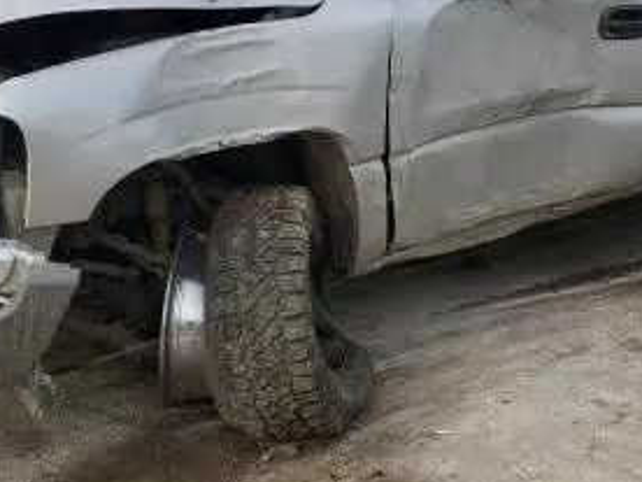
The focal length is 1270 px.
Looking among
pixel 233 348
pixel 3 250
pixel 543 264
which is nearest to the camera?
pixel 3 250

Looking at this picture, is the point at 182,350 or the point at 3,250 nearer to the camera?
the point at 3,250

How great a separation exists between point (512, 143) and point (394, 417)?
37.4 inches

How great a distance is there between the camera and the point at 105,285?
363 cm

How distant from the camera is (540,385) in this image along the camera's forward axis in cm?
413

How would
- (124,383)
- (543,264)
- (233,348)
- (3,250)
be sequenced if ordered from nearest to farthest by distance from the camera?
(3,250), (233,348), (124,383), (543,264)

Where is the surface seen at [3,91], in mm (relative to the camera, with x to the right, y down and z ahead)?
(-720, -338, 2886)

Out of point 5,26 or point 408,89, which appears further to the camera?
point 408,89

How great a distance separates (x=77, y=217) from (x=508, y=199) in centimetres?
162

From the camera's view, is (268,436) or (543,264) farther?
(543,264)

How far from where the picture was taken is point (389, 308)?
477cm

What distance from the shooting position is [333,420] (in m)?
3.63

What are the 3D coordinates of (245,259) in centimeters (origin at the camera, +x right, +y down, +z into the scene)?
(-20, 5, 342)

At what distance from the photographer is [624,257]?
5.47 m

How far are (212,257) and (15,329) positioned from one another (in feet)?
2.20

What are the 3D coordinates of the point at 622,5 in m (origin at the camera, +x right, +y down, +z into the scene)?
(1.05, -0.81, 4.35)

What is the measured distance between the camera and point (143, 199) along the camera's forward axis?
3.58 m

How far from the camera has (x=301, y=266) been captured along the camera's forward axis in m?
3.44

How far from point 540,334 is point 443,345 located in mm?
381

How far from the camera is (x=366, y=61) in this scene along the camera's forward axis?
3.56 meters

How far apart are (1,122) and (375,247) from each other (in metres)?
1.30

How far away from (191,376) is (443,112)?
1.08 m

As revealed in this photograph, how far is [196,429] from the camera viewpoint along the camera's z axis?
12.4ft
